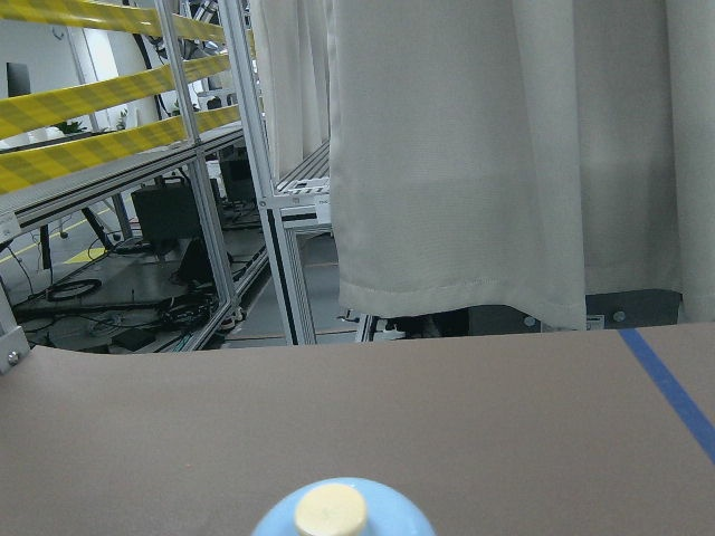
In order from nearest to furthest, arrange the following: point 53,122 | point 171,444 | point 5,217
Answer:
point 171,444
point 5,217
point 53,122

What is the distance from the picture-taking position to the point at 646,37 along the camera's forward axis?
2.516 ft

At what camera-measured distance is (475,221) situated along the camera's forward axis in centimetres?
87.0

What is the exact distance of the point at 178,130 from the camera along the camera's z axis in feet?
6.456

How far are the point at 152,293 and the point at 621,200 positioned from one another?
2177 mm

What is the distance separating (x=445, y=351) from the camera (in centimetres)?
29.7

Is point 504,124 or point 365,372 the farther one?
point 504,124

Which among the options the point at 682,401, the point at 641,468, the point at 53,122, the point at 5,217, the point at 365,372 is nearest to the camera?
the point at 641,468

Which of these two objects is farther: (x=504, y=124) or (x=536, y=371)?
(x=504, y=124)

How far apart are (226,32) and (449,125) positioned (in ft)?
1.248

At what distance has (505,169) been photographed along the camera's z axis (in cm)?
83.6

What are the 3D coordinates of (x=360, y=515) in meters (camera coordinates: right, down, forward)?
(0.001, 0.071, 0.149)

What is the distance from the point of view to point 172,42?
191.0cm

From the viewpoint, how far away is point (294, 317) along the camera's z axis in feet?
3.215

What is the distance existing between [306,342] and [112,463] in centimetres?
76.2

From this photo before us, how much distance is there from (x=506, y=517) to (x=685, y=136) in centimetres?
71.3

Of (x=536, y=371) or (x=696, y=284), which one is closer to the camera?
(x=536, y=371)

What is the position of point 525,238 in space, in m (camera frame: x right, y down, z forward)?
(0.278, -0.053, 0.857)

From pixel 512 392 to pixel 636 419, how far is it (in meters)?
0.054

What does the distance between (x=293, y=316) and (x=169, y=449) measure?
734 mm

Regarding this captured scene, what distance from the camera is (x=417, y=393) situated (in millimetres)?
263

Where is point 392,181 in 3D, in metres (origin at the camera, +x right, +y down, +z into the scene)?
(0.058, -0.145, 0.847)

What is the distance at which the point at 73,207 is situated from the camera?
133.6 cm
